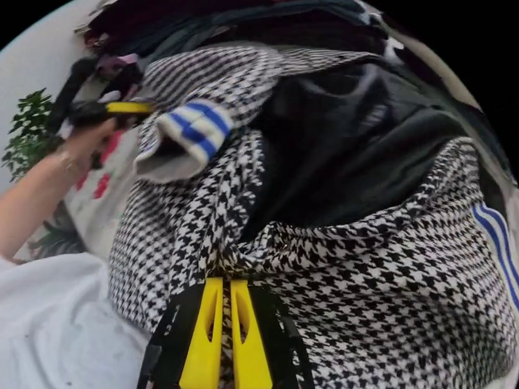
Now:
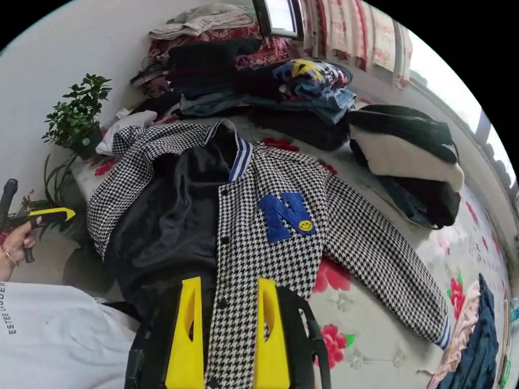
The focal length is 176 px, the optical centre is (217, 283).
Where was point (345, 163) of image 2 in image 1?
out of view
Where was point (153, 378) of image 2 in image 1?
on the gripper
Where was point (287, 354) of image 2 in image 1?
on the gripper
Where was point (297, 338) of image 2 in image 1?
on the gripper
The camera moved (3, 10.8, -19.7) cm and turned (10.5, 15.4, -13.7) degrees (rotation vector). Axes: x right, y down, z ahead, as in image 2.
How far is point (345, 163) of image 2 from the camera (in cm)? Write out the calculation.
In image 1: out of view, so can't triangulate
Depth ≈ 35.1 cm
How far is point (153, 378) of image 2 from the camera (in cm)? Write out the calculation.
In image 1: it moves with the camera, so can't triangulate
Depth ≈ 6.2 cm
